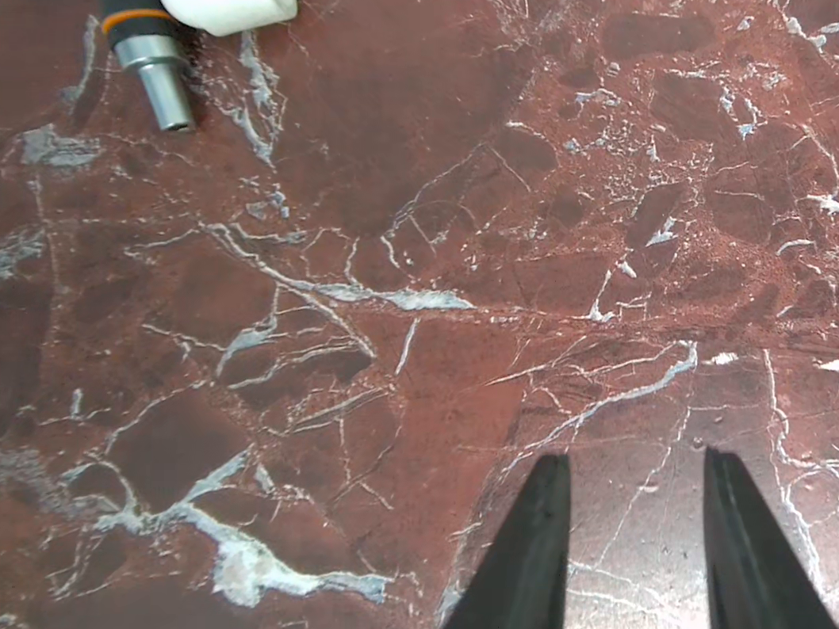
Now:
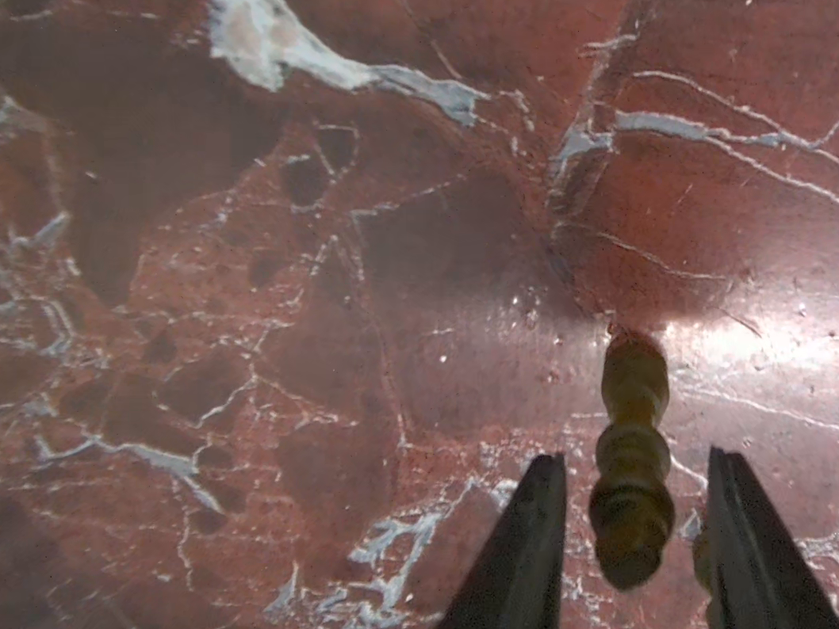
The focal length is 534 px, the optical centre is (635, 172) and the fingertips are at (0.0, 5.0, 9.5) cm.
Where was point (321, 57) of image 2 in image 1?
[286, 577]
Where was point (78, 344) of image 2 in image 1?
out of view
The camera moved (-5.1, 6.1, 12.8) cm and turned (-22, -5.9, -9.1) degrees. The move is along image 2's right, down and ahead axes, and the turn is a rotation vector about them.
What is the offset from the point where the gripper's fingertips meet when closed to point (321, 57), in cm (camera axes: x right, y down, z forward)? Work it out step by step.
In image 1: (286, 577)
Lens distortion: small, but non-square pixels can throw off triangulation
Estimated depth: about 12.6 cm
Right of the camera = (x - centre x) * depth / focal length = (321 - 635) * 12.6 / 534 = -7.4 cm
Down from the camera = (y - centre y) * depth / focal length = (57 - 172) * 12.6 / 534 = -2.7 cm
Offset = (right, down, depth) - fingertips = (-7.4, -2.7, 12.6) - (0.0, 5.0, 9.5) = (-7.4, -7.7, 3.1) cm
Is that point where the fingertips would close? no
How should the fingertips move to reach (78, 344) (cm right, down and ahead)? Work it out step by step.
In image 1: out of view, so can't triangulate
Estimated depth: about 14.3 cm
Right of the camera: about -15.0 cm
Down from the camera: about 4.3 cm
Offset = (right, down, depth) - fingertips = (-15.0, 4.3, 14.3) - (0.0, 5.0, 9.5) = (-15.0, -0.7, 4.8) cm
Is that point where the fingertips would close? no
